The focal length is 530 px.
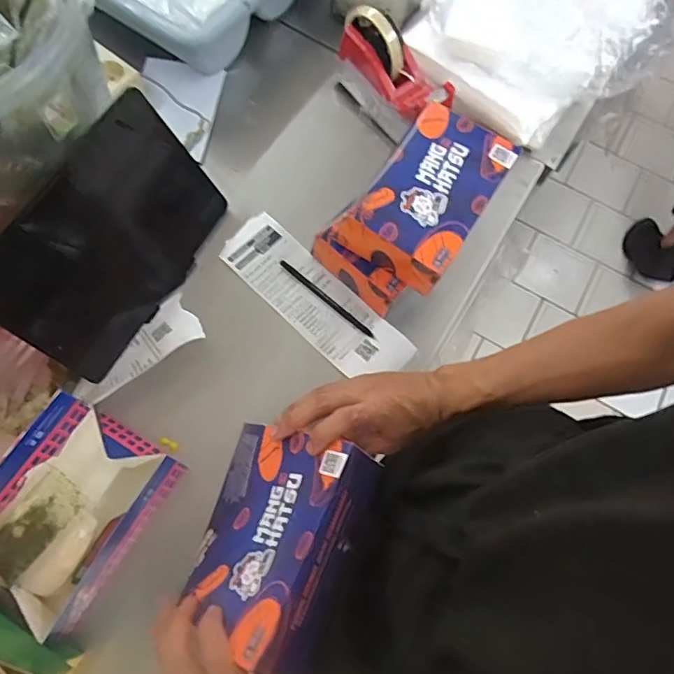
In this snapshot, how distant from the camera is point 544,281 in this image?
159.3 cm

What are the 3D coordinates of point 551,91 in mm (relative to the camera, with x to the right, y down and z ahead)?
(275, -314, 684)

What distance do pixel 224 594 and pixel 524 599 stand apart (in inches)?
9.94

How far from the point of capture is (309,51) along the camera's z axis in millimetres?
732

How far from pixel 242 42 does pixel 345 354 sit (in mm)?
448

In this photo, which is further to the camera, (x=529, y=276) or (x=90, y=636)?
(x=529, y=276)

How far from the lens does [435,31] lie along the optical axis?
66.5 cm

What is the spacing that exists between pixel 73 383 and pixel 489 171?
19.07 inches

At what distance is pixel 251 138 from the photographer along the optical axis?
68.8 centimetres

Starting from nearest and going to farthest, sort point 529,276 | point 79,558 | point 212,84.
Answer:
point 79,558 → point 212,84 → point 529,276

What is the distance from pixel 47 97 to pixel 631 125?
72.93 inches

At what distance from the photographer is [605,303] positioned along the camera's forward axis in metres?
1.616

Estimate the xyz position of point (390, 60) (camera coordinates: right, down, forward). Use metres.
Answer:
(0.063, -0.325, 0.629)

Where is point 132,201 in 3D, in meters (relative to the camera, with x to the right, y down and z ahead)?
(-0.279, -0.186, 0.731)

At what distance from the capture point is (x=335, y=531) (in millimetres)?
420

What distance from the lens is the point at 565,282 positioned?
1.605m

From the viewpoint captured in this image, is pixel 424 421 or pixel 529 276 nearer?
pixel 424 421

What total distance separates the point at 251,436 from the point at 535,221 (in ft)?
4.590

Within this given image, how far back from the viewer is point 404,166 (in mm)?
539

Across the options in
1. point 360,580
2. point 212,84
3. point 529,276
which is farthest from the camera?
point 529,276

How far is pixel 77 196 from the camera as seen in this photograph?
0.716 meters

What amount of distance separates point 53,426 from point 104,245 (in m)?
0.410

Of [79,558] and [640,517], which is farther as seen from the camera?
[79,558]
